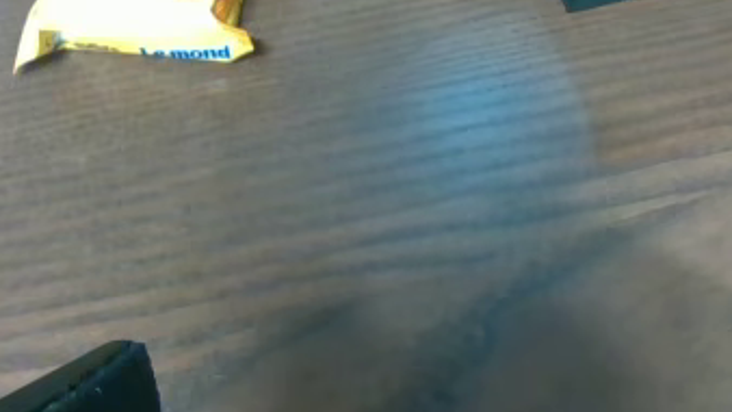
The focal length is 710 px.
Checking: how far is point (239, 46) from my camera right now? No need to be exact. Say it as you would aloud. two hundred twenty-six millimetres
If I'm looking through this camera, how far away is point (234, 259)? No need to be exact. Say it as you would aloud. two hundred seven millimetres
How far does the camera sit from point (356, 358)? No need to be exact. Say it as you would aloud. one hundred ninety-one millimetres
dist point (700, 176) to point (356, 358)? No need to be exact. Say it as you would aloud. one hundred thirteen millimetres
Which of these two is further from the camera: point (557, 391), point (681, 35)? point (681, 35)
